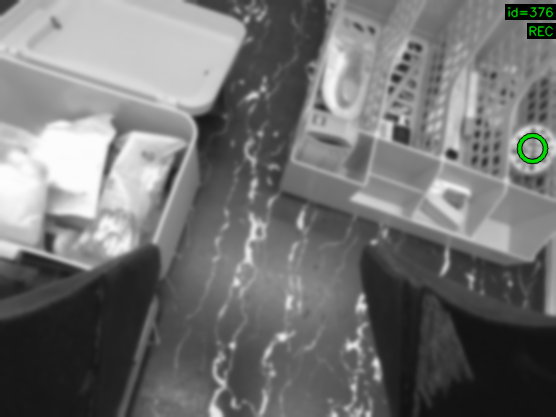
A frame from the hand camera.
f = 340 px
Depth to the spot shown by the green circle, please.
42.0 cm
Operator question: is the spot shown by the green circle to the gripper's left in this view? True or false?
False
